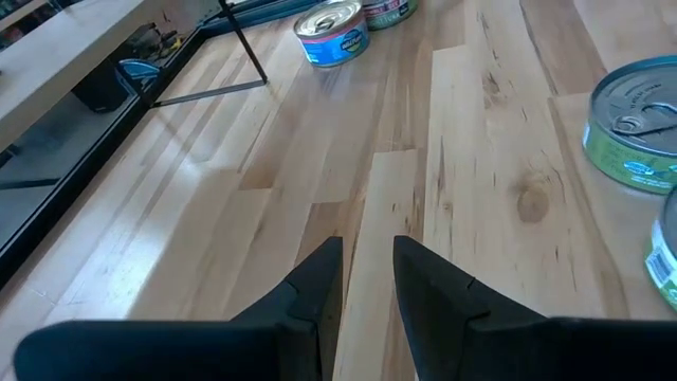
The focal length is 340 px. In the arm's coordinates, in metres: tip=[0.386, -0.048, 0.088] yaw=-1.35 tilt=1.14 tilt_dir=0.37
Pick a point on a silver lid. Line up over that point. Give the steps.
Silver lid: pixel (633, 101)
Where the gripper would land: (421, 355)
Offset right in the image: about 0.148 m
Offset up in the image: about 0.113 m
Image right, in the arm's axes = (cos(yaw), sin(yaw)) = (cos(-1.35), sin(-1.35)) = (0.219, -0.976)
Image up, in the arm's axes = (-sin(yaw), cos(yaw)) = (0.976, 0.219)
Move = offset right * image right + offset up * image up = 0.148 * (0.219, -0.976) + 0.113 * (0.976, 0.219) = (0.143, -0.120) m
Target = tip + move = (0.386, -0.048) + (0.143, -0.120) = (0.529, -0.168) m
Distance to move = sqrt(0.143^2 + (-0.120)^2) = 0.187 m
Lined up to begin with (within 0.02 m)? 0.187 >= 0.02, so no
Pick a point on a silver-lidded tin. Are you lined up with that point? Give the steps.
Silver-lidded tin: pixel (659, 259)
Where the gripper would land: (421, 355)
Offset right in the image: about 0.114 m
Offset up in the image: about 0.021 m
Image right, in the arm's axes = (cos(yaw), sin(yaw)) = (cos(-1.35), sin(-1.35)) = (0.219, -0.976)
Image up, in the arm's axes = (-sin(yaw), cos(yaw)) = (0.976, 0.219)
Move = offset right * image right + offset up * image up = 0.114 * (0.219, -0.976) + 0.021 * (0.976, 0.219) = (0.045, -0.107) m
Target = tip + move = (0.386, -0.048) + (0.045, -0.107) = (0.431, -0.155) m
Distance to move = sqrt(0.045^2 + (-0.107)^2) = 0.116 m
Lined up (within 0.02 m)? 0.116 >= 0.02, so no
